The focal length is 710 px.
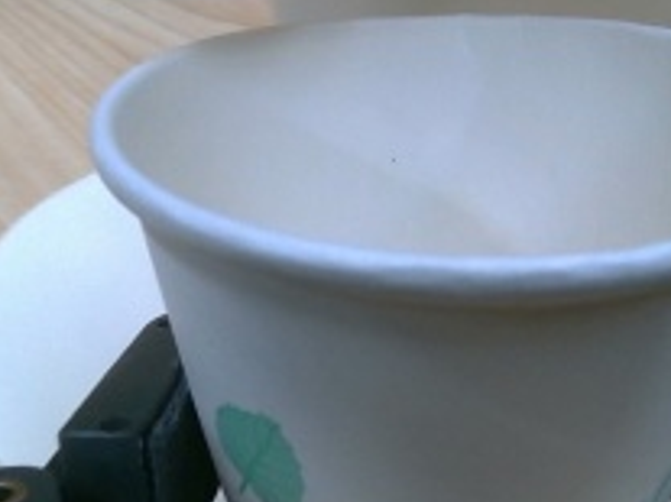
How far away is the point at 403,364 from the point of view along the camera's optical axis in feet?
0.154

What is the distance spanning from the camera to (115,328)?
6.02 inches

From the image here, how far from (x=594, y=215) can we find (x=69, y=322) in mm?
113

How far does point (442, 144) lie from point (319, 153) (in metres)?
0.017

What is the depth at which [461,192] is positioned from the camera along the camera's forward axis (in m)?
0.095

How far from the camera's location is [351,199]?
0.306 ft

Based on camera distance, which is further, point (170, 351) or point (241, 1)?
point (241, 1)

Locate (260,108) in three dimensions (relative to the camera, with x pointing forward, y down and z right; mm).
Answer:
(87, -17, -9)

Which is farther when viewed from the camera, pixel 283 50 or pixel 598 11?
pixel 598 11

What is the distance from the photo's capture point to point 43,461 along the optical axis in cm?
13.4

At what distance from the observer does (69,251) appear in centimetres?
16.6

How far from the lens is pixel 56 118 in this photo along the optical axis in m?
0.210

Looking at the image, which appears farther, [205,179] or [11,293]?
[11,293]

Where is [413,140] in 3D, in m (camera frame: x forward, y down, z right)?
(0.094, -0.015, 0.010)

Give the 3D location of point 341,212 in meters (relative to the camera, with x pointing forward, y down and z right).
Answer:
(0.093, -0.005, 0.001)

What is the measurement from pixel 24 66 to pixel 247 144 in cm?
16.9

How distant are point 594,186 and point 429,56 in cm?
2.7

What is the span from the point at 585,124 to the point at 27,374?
0.387ft

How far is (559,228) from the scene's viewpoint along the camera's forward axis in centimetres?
9.0

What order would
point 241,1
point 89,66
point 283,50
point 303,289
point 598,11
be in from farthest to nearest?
1. point 241,1
2. point 89,66
3. point 598,11
4. point 283,50
5. point 303,289

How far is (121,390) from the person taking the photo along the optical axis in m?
0.074

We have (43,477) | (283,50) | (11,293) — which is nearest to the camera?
(43,477)
